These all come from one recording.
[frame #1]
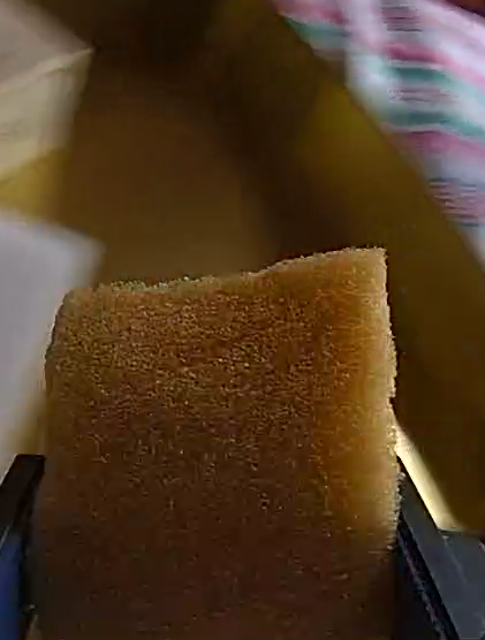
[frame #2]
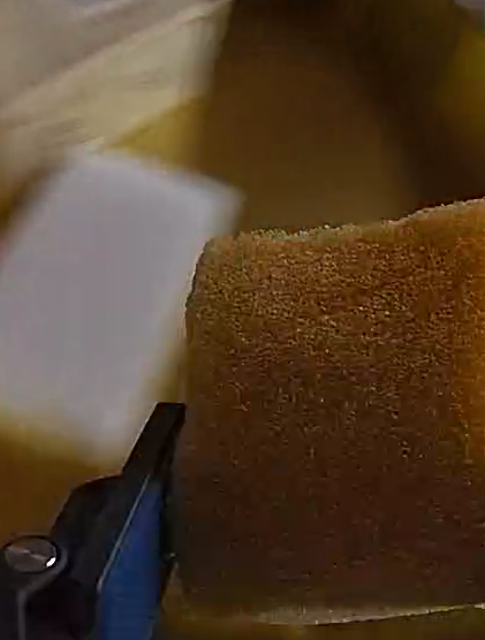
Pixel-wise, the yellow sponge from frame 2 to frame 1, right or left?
left

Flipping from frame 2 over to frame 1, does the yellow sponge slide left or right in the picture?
left

